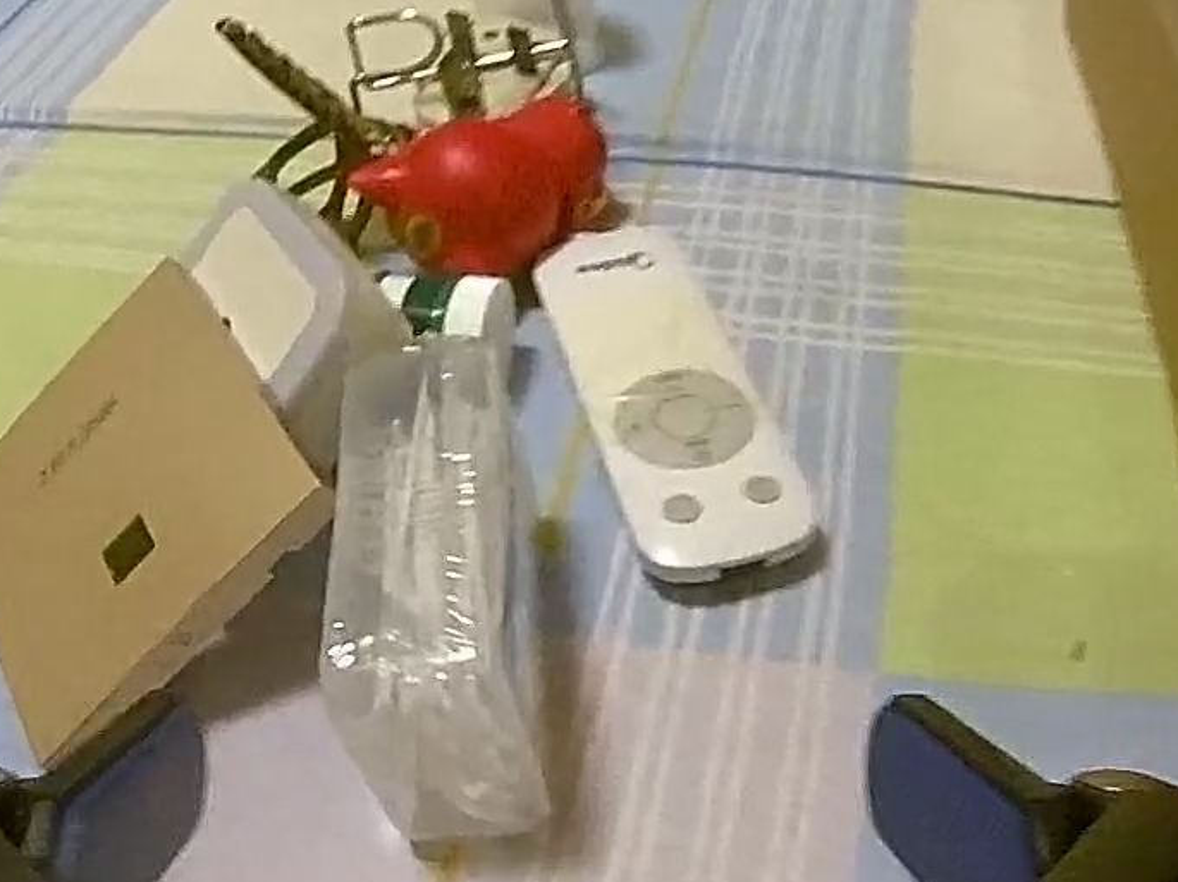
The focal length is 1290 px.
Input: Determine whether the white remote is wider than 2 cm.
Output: Yes
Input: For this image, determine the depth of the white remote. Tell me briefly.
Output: Maybe 27.9 cm.
